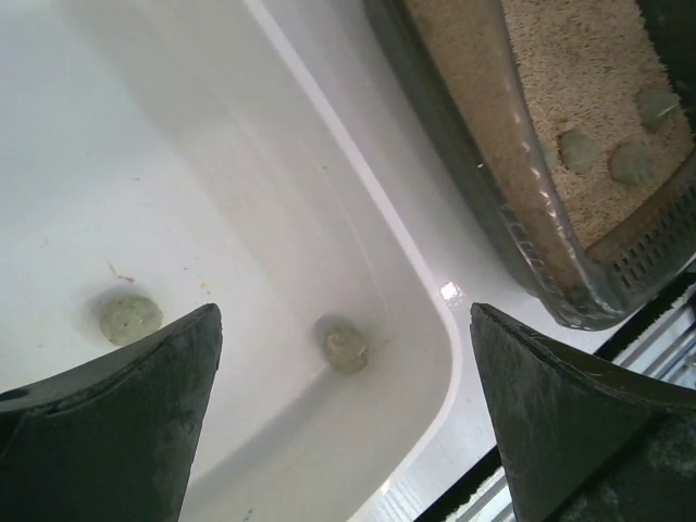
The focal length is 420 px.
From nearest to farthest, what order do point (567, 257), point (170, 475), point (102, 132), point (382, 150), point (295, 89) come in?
point (170, 475), point (295, 89), point (102, 132), point (567, 257), point (382, 150)

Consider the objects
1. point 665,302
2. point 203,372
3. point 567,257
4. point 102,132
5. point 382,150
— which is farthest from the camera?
point 665,302

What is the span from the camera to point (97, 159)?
0.247 metres

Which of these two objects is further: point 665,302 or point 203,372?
point 665,302

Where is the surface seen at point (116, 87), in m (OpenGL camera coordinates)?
(-0.138, 0.103, -0.247)

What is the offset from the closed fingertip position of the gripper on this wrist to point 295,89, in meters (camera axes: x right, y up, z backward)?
(-0.026, 0.106, -0.066)

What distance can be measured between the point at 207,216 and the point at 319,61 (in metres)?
0.131

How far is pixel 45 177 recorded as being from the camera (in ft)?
0.782

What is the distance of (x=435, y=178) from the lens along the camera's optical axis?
33.1 cm

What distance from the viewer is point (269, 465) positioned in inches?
11.57

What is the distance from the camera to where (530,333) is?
11.1cm

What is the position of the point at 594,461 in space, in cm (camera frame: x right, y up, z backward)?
(4.3, -3.5, -7.3)

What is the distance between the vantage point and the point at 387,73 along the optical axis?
1.014ft

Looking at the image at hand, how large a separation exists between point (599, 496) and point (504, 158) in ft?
0.718

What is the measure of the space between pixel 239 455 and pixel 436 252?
20.8cm

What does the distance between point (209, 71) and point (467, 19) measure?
0.508 ft

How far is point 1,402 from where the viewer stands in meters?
0.070

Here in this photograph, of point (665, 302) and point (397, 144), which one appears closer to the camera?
point (397, 144)

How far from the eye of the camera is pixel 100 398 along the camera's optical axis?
0.079m

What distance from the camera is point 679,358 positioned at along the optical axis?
18.16 inches

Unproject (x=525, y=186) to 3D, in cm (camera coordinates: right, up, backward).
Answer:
(10.9, 4.7, -26.3)

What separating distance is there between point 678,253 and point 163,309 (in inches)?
15.20

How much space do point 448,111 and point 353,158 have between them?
0.082m

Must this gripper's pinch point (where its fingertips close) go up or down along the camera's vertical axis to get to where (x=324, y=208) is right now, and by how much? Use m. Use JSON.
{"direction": "up", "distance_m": 0.054}

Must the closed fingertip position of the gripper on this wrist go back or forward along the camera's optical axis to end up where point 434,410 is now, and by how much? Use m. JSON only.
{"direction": "forward", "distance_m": 0.111}

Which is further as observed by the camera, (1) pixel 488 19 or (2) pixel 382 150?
(2) pixel 382 150

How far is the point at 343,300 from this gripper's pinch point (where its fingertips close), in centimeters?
16.1
